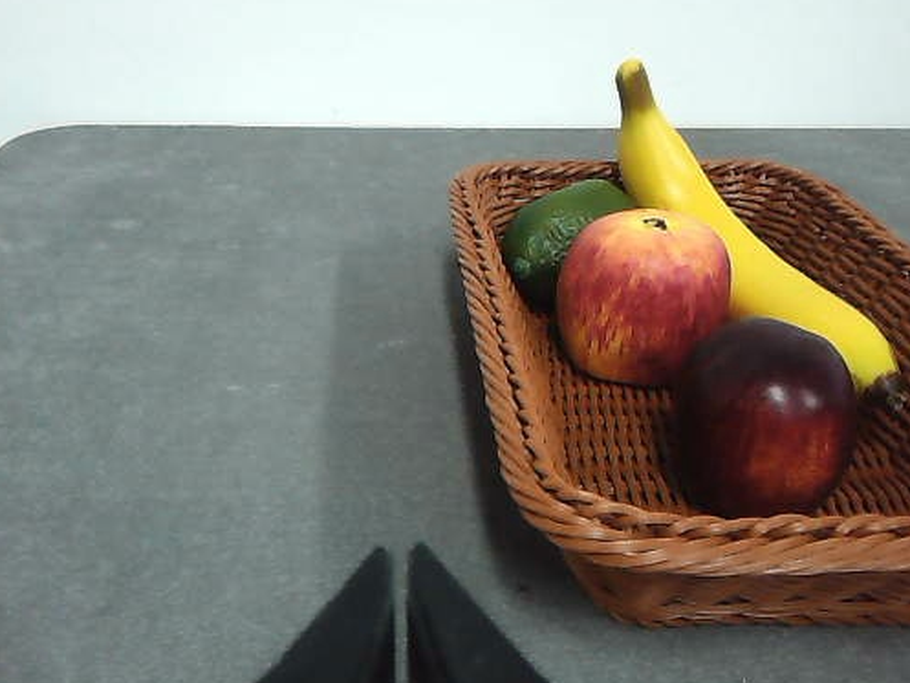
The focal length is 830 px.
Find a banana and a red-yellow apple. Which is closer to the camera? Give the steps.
Banana: pixel (663, 176), depth: about 39.9 cm
Red-yellow apple: pixel (641, 295), depth: about 32.4 cm
Depths: 32.4 < 39.9
Closer to the camera: red-yellow apple
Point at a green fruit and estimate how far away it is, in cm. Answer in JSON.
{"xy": [537, 240], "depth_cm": 39.0}
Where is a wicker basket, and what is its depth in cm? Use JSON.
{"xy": [883, 553], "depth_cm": 21.0}
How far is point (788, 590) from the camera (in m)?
0.24
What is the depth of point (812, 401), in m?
0.26
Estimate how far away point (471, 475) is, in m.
0.32
